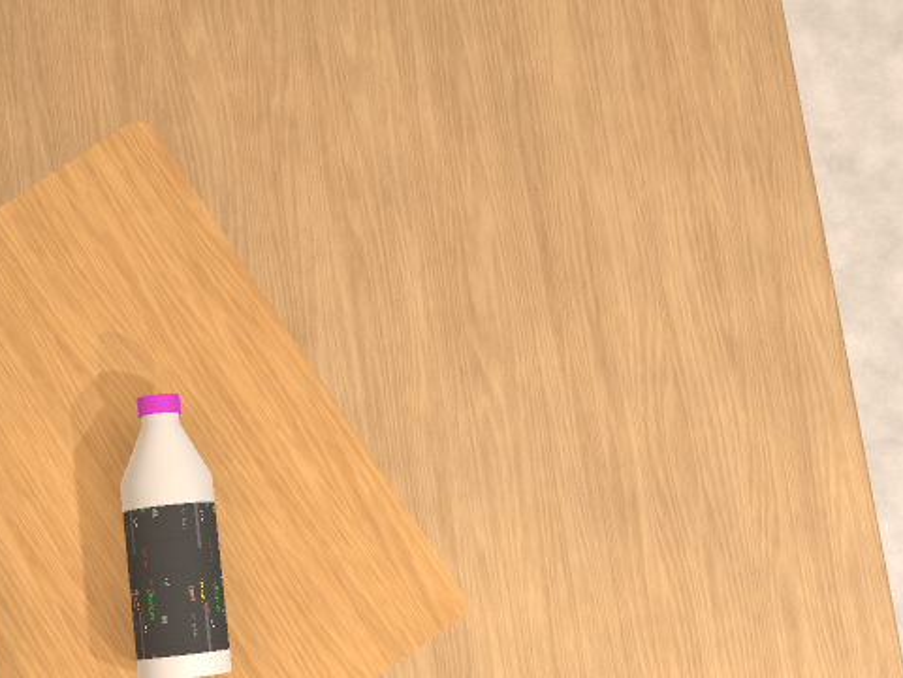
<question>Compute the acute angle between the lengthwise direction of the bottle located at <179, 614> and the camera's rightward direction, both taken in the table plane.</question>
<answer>83 deg</answer>
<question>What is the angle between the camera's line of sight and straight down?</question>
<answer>9 deg</answer>
